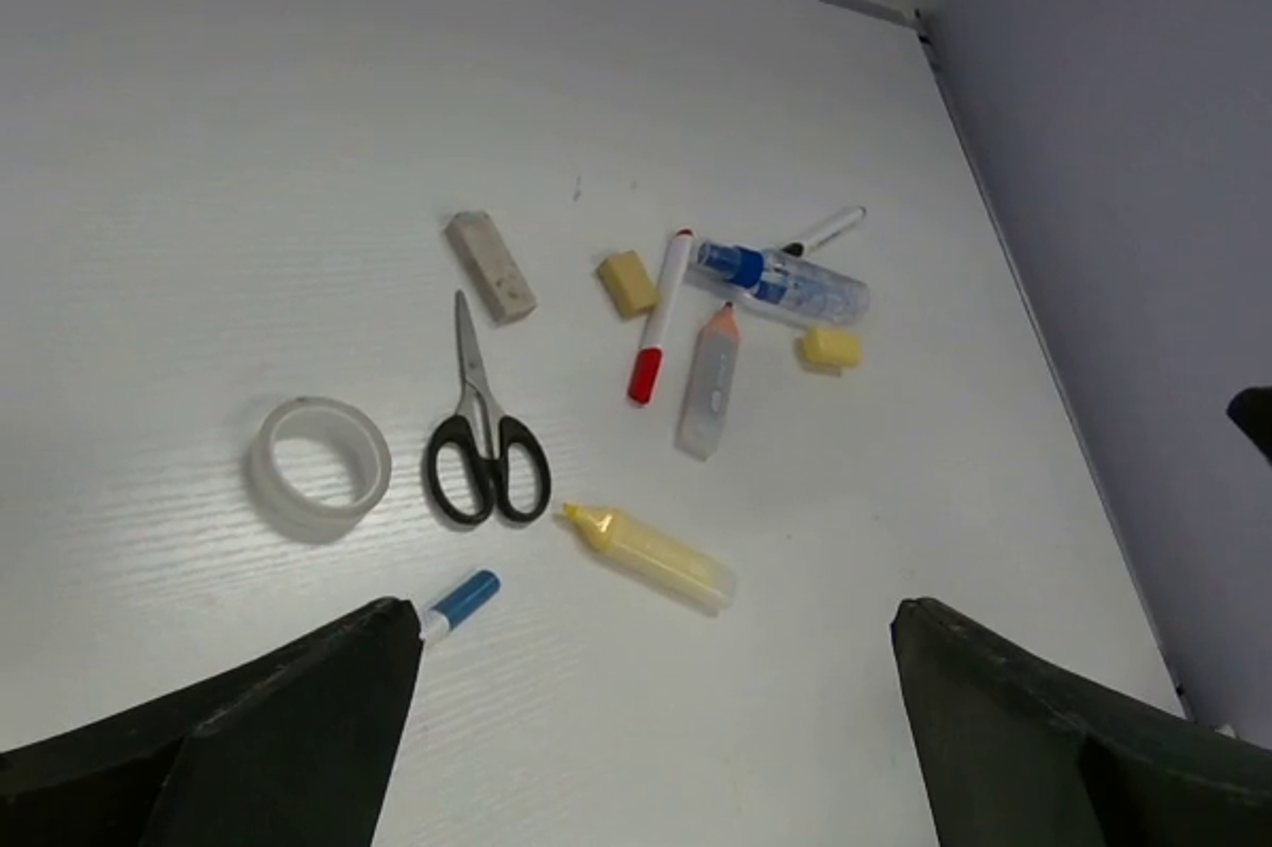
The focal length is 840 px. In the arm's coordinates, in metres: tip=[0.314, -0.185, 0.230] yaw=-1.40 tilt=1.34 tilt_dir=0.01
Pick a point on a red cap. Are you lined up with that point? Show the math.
Red cap: pixel (649, 360)
Where the gripper would land if it went straight down: (345, 751)
Error right in the image ≈ 0.122 m
Error up in the image ≈ 0.210 m
Image right, in the arm's axes = (cos(yaw), sin(yaw)) = (cos(-1.40), sin(-1.40)) = (0.170, -0.985)
Image up, in the arm's axes = (-sin(yaw), cos(yaw)) = (0.985, 0.170)
Move = error right × image right + error up × image up = 0.122 × (0.170, -0.985) + 0.210 × (0.985, 0.170) = (0.228, -0.084) m
Target = tip + move = (0.314, -0.185) + (0.228, -0.084) = (0.542, -0.269) m
Distance to move = √(0.228² + (-0.084)²) = 0.243 m
Lined up (within 0.02 m)? 0.243 ≥ 0.02, so no
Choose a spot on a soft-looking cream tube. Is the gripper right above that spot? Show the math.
Soft-looking cream tube: pixel (611, 533)
Where the gripper would land if it went straight down: (345, 751)
Error right in the image ≈ 0.104 m
Error up in the image ≈ 0.109 m
Image right, in the arm's axes = (cos(yaw), sin(yaw)) = (cos(-1.40), sin(-1.40)) = (0.170, -0.985)
Image up, in the arm's axes = (-sin(yaw), cos(yaw)) = (0.985, 0.170)
Move = error right × image right + error up × image up = 0.104 × (0.170, -0.985) + 0.109 × (0.985, 0.170) = (0.125, -0.084) m
Target = tip + move = (0.314, -0.185) + (0.125, -0.084) = (0.439, -0.269) m
Distance to move = √(0.125² + (-0.084)²) = 0.151 m
Lined up (within 0.02 m)? 0.151 ≥ 0.02, so no
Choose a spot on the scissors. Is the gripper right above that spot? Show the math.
Scissors: pixel (503, 430)
Where the gripper would land if it went straight down: (345, 751)
Error right in the image ≈ 0.046 m
Error up in the image ≈ 0.146 m
Image right, in the arm's axes = (cos(yaw), sin(yaw)) = (cos(-1.40), sin(-1.40)) = (0.170, -0.985)
Image up, in the arm's axes = (-sin(yaw), cos(yaw)) = (0.985, 0.170)
Move = error right × image right + error up × image up = 0.046 × (0.170, -0.985) + 0.146 × (0.985, 0.170) = (0.152, -0.020) m
Target = tip + move = (0.314, -0.185) + (0.152, -0.020) = (0.466, -0.205) m
Distance to move = √(0.152² + (-0.020)²) = 0.153 m
Lined up (within 0.02 m)? 0.153 ≥ 0.02, so no
